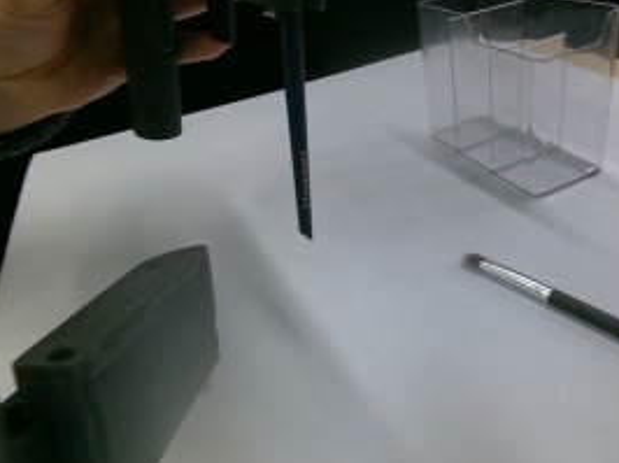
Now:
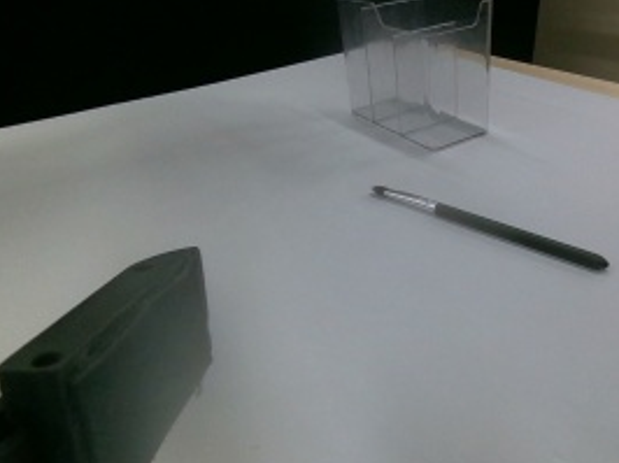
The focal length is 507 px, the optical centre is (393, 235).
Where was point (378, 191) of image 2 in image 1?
[472, 262]
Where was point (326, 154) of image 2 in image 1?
[404, 196]
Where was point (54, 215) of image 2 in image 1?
[98, 272]
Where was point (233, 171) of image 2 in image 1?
[296, 216]
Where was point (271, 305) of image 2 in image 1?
[342, 442]
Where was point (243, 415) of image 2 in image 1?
out of view
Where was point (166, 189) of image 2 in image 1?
[220, 240]
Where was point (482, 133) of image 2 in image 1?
[595, 172]
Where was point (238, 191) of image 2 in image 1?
[301, 248]
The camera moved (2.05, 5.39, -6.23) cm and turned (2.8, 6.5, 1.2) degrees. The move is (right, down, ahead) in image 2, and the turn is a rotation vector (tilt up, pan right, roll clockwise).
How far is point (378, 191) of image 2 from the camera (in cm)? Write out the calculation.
Match in image 1: (472, 262)
Lens distortion: small
Without the rotation = (472, 262) rotated by (-2.8, -6.5, -1.2) degrees = (415, 285)
Shift in y = 285 - 191 = 94 px
Pixels from centre = 285 - 235 = 50 px
Depth = (focal length * move down - pixels from centre * move ahead) / shift = (507 * 5.39 - 50 * (-6.23)) / 94 = (2732.73 - (-311.5)) / 94 = 3044.23 / 94 = 32.4 cm
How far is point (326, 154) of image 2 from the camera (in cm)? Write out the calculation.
Match in image 1: (404, 196)
Lens distortion: small
Without the rotation = (404, 196) rotated by (-2.8, -6.5, -1.2) degrees = (346, 221)
Shift in y = 221 - 154 = 67 px
Pixels from centre = 221 - 235 = -14 px
Depth = (focal length * move down - pixels from centre * move ahead) / shift = (507 * 5.39 - (-14) * (-6.23)) / 67 = (2732.73 - 87.22) / 67 = 2645.51 / 67 = 39.5 cm
